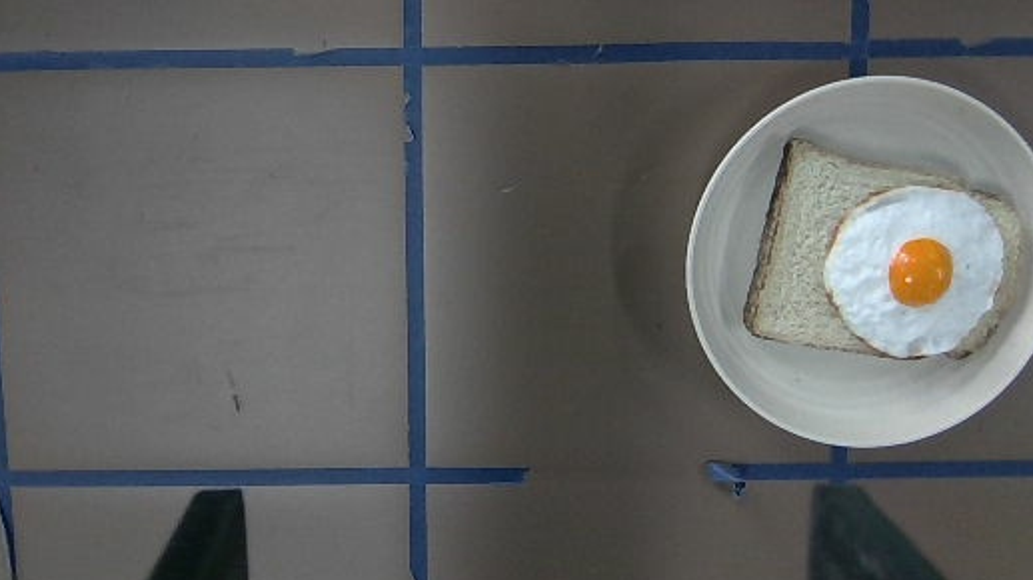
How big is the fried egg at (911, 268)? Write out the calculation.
True size ≈ 9.4 cm
Edge pixels: (854, 333), (974, 199)
Size in pixels = √((974 - 854)² + (333 - 199)²) = 180 px
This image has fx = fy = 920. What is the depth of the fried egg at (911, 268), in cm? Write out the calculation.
Distance = focal length · true size / size in pixels = 920 · 9.4 / 180 = 48.0 cm
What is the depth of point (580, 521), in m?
0.536
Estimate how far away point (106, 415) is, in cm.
53.0
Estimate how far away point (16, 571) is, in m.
0.543
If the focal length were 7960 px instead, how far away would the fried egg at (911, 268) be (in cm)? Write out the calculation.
Distance = focal length · true size / size in pixels = 7960 · 9.4 / 180 = 415.7 cm
